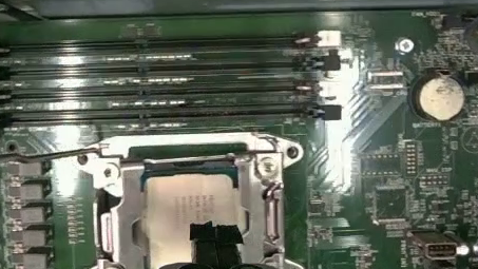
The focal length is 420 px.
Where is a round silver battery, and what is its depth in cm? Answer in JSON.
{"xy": [435, 96], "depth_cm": 18.6}
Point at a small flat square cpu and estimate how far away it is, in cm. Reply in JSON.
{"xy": [174, 205], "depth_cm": 18.3}
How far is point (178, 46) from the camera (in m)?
0.188
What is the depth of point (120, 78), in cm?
18.9
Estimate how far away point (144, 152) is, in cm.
18.9
